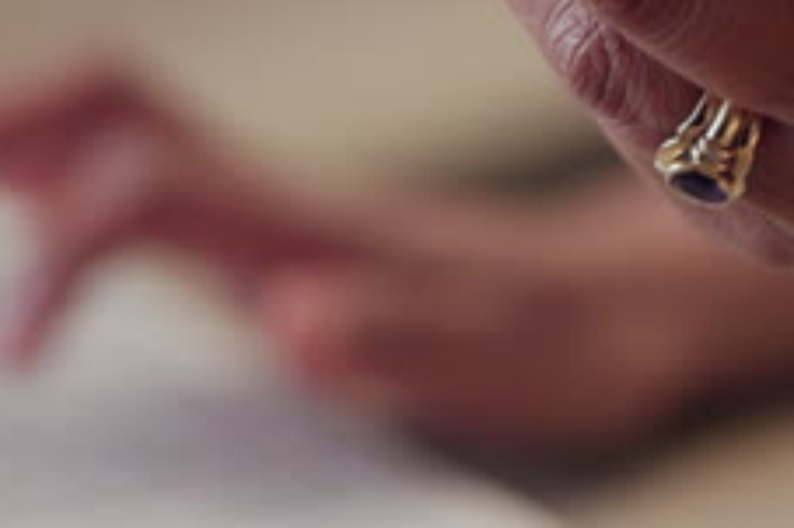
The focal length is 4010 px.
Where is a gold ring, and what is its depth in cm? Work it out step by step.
Position in the image: (711, 152)
Opposite edges: (683, 194), (739, 110)
Size in pixels = √((739 − 683)² + (194 − 110)²) = 101 px
Actual size ≈ 1.4 cm
Depth = focal length × actual size / size in pixels = 4010 × 1.4 / 101 = 55.6 cm
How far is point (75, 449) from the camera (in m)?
0.849
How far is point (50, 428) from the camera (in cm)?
86.2
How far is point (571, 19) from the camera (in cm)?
58.7
